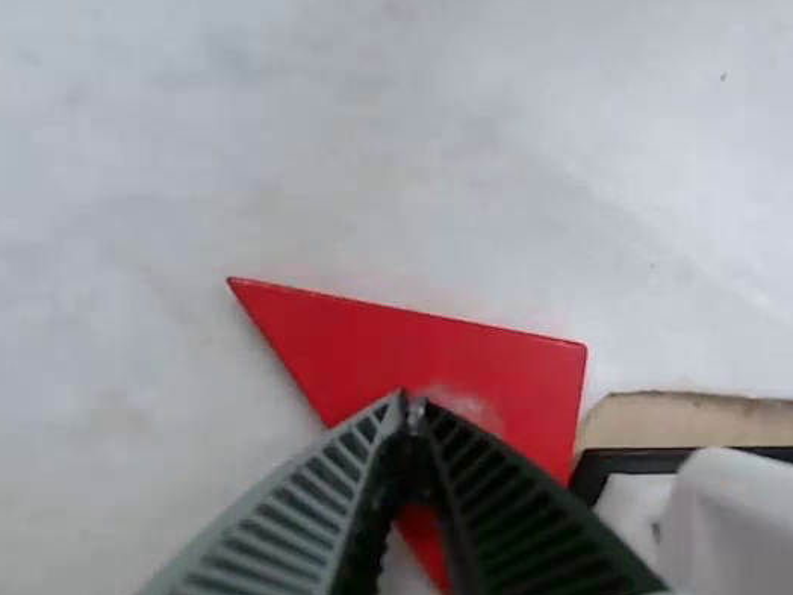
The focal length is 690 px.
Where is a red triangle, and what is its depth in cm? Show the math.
Location: (348, 352)
Edges: (279, 356), (577, 414)
Size in the image = √((577 - 279)² + (414 - 356)²) = 304 px
Physical size ≈ 5.6 cm
Depth = focal length · physical size / size in the image = 690 · 5.6 / 304 = 12.7 cm
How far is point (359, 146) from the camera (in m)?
0.127
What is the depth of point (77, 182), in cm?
12.0
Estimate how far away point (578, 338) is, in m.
0.134
